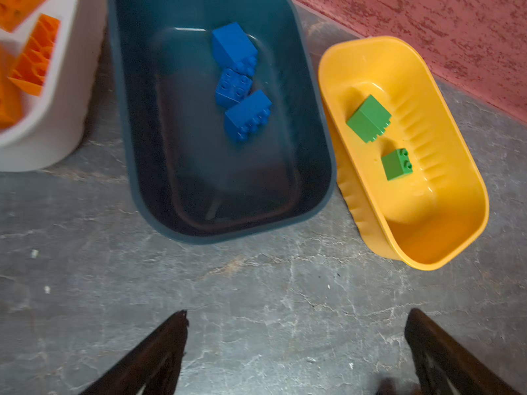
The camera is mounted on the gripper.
> Based on the image, should the gripper go left or right to retreat from the green brick at pixel (x=396, y=163)?
left
> Relative position in the image: is the orange lego at pixel (x=34, y=70) right or left of the green brick at pixel (x=396, y=163)?
left
> Taking the green brick at pixel (x=396, y=163) as the reference, is the orange lego at pixel (x=34, y=70) farther or closer from the camera's point of view?
closer
> Compared to the green brick at pixel (x=396, y=163), is the orange lego at pixel (x=34, y=70) down or up on screen?
up
